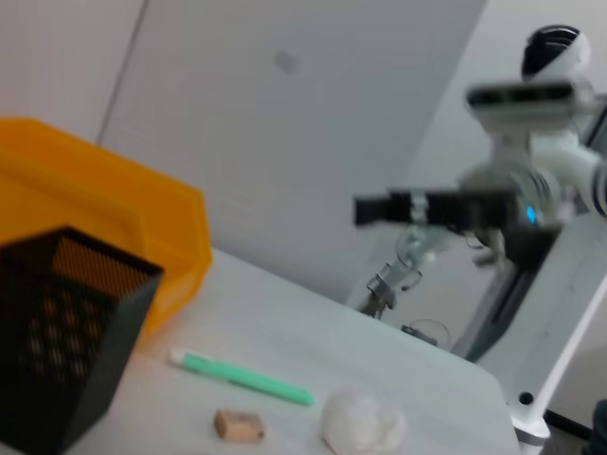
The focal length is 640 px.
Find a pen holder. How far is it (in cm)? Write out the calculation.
Location: (52, 352)
Edge pixels: (6, 444), (91, 236)
Span in pixels = sqrt((91 - 6)**2 + (444 - 236)**2) = 225 px
Real span ~ 13.0 cm
Distance from the camera = focal length * real span / span in pixels = 640 * 13.0 / 225 = 37.0 cm
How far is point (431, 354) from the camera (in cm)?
78.9
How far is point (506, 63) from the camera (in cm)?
250.3
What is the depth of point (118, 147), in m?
0.917
